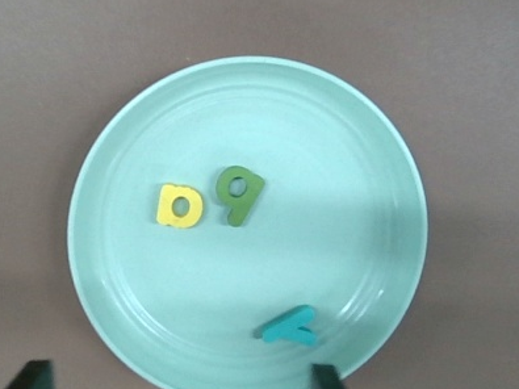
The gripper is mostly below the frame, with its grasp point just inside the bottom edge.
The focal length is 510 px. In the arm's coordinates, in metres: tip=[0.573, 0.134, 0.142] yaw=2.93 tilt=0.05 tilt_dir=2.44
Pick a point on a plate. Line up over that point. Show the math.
Plate: pixel (330, 237)
Spot straight below the gripper: (187, 264)
Offset right in the image ≈ 0.086 m
Offset up in the image ≈ 0.015 m
Image right, in the arm's axes = (cos(yaw), sin(yaw)) = (cos(2.93), sin(2.93)) = (-0.978, 0.210)
Image up, in the arm's axes = (-sin(yaw), cos(yaw)) = (-0.210, -0.978)
Move = offset right × image right + offset up × image up = 0.086 × (-0.978, 0.210) + 0.015 × (-0.210, -0.978) = (-0.087, 0.003) m
Target = tip + move = (0.573, 0.134) + (-0.087, 0.003) = (0.486, 0.137) m
Length of the move = √((-0.087)² + 0.003²) = 0.087 m
Lined up already (within 0.02 m)? 0.087 ≥ 0.02, so no
